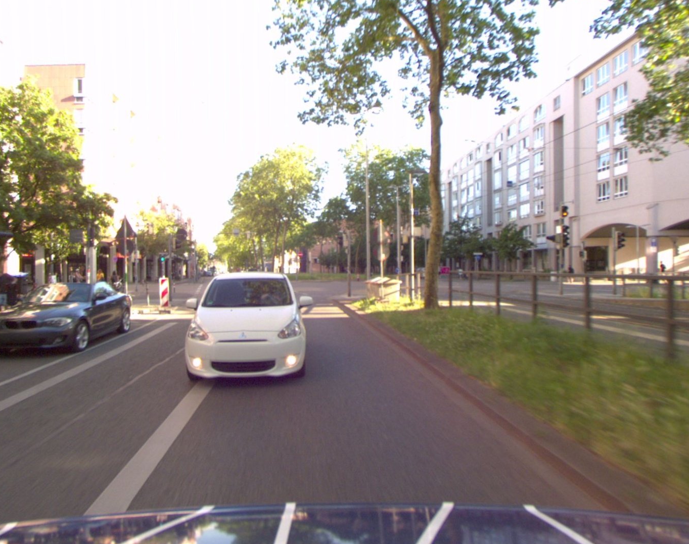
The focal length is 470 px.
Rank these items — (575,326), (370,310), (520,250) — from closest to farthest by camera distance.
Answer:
(575,326) < (370,310) < (520,250)

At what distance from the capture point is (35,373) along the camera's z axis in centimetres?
725

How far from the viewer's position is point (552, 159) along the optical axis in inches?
2121

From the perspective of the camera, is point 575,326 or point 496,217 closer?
point 575,326

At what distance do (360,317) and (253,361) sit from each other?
820 centimetres

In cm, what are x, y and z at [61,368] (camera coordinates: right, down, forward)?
(-500, 169, 763)

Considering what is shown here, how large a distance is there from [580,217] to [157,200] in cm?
4893

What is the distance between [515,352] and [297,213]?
5558 centimetres

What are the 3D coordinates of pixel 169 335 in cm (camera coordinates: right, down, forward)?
(-447, 161, 1125)

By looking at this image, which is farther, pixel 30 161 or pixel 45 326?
pixel 30 161

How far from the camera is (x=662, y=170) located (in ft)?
129

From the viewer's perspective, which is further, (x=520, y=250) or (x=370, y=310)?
(x=520, y=250)

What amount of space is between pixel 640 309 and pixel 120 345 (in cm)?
1651

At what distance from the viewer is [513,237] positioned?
178 feet

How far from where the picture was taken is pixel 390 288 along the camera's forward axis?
57.5 ft

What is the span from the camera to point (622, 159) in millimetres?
43708

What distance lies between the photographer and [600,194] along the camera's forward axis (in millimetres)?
46711

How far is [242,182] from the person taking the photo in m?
70.3

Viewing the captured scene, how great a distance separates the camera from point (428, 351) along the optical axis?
8.13 meters

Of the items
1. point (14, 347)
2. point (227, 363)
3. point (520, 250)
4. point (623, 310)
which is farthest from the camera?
point (520, 250)

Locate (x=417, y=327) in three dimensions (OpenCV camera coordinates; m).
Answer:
(1.51, 1.22, 10.53)

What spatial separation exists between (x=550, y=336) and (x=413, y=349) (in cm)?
221

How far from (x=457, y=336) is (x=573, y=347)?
6.73ft
